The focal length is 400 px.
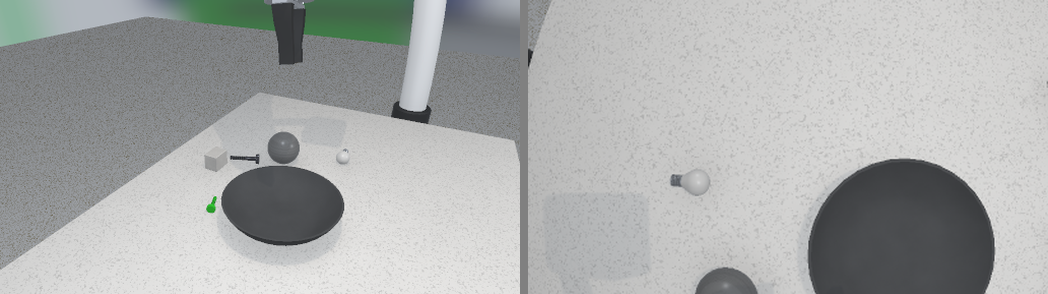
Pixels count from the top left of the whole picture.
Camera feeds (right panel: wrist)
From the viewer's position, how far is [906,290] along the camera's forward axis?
36.6 cm

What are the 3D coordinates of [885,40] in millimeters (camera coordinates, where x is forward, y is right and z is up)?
(408, 100, 117)

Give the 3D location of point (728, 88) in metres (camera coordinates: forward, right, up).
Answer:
(0.411, -0.063, 0.061)

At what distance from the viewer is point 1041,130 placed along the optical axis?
383 millimetres

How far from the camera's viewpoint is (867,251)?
0.375 metres

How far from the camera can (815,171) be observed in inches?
15.48

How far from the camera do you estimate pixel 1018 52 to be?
39.8cm

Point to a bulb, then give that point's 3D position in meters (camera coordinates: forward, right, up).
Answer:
(692,182), at (0.374, -0.092, -0.032)

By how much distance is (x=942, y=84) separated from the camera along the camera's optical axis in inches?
15.64

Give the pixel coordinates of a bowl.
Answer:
(902, 251)

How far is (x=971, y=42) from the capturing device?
0.402 m

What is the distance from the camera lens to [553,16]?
1.455ft
